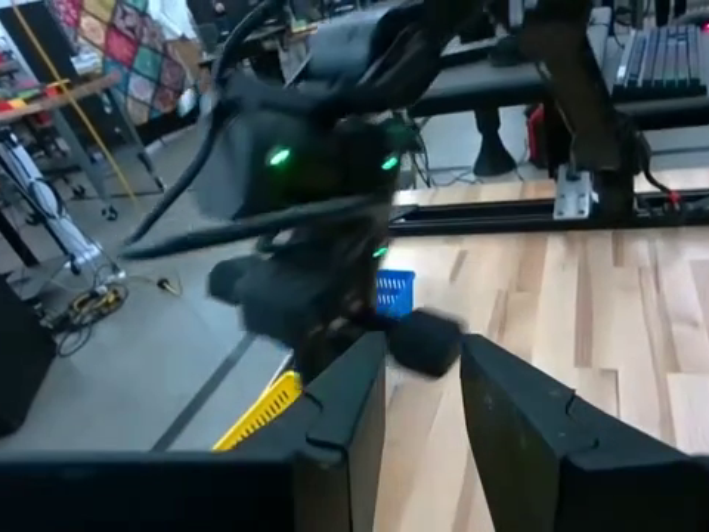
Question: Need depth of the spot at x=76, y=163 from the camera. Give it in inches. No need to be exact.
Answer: 174 in

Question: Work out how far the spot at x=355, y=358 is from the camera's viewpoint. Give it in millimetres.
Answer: 88 mm

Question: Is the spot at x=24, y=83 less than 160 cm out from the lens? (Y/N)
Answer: N

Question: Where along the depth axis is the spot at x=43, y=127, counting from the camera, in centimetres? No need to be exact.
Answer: 461 cm

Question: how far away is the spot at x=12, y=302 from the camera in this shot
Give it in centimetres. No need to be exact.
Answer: 239 cm

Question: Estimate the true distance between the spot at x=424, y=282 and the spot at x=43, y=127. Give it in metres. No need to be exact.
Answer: 5.10 m

